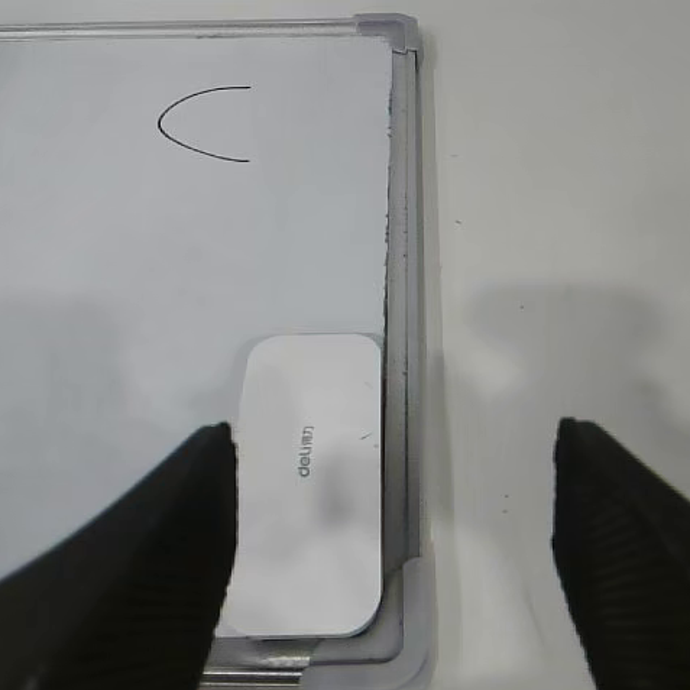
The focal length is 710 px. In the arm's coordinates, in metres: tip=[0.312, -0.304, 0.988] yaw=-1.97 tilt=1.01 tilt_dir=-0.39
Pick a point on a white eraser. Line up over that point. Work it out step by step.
White eraser: pixel (307, 579)
Spot straight below the gripper: (392, 651)
Error right in the image ≈ -0.032 m
Error up in the image ≈ 0.022 m
Image right, in the arm's axes = (cos(yaw), sin(yaw)) = (cos(-1.97), sin(-1.97)) = (-0.389, -0.921)
Image up, in the arm's axes = (-sin(yaw), cos(yaw)) = (0.921, -0.389)
Move = error right × image right + error up × image up = -0.032 × (-0.389, -0.921) + 0.022 × (0.921, -0.389) = (0.033, 0.021) m
Target = tip + move = (0.312, -0.304) + (0.033, 0.021) = (0.345, -0.283) m
Length of the move = √(0.033² + 0.021²) = 0.039 m
Lined up before moving (within 0.02 m)? 0.039 ≥ 0.02, so no
